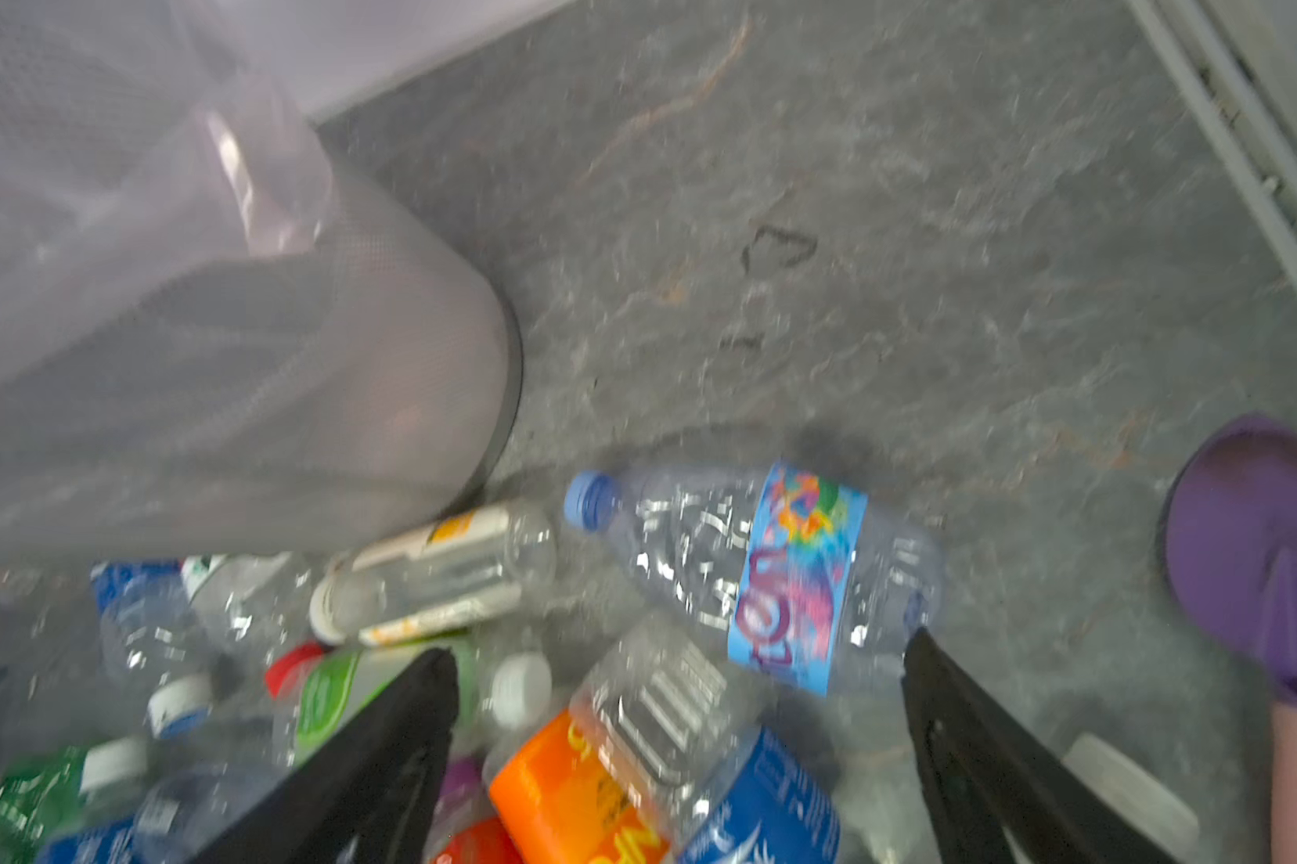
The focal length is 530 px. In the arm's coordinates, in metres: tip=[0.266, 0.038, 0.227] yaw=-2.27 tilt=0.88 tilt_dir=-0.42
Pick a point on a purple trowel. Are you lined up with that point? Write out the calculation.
Purple trowel: pixel (1295, 568)
Going straight down, the gripper lands at: (781, 630)
Offset right in the image ≈ 0.198 m
Offset up in the image ≈ 0.019 m
Image right, in the arm's axes = (cos(yaw), sin(yaw)) = (cos(-2.27), sin(-2.27)) = (-0.644, -0.765)
Image up, in the arm's axes = (-sin(yaw), cos(yaw)) = (0.765, -0.644)
Move = offset right × image right + offset up × image up = 0.198 × (-0.644, -0.765) + 0.019 × (0.765, -0.644) = (-0.113, -0.164) m
Goal = tip + move = (0.266, 0.038) + (-0.113, -0.164) = (0.153, -0.126) m
Distance to move = √((-0.113)² + (-0.164)²) = 0.199 m
Lined up (within 0.02 m)? 0.199 ≥ 0.02, so no
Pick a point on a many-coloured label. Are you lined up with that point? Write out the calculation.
Many-coloured label: pixel (798, 576)
Going straight down, the gripper lands at: (781, 630)
Offset right in the image ≈ 0.010 m
Offset up in the image ≈ 0.020 m
Image right, in the arm's axes = (cos(yaw), sin(yaw)) = (cos(-2.27), sin(-2.27)) = (-0.644, -0.765)
Image up, in the arm's axes = (-sin(yaw), cos(yaw)) = (0.765, -0.644)
Move = offset right × image right + offset up × image up = 0.010 × (-0.644, -0.765) + 0.020 × (0.765, -0.644) = (0.009, -0.021) m
Goal = tip + move = (0.266, 0.038) + (0.009, -0.021) = (0.275, 0.017) m
Distance to move = √(0.009² + (-0.021)²) = 0.023 m
Lined up (within 0.02 m)? 0.023 ≥ 0.02, so no
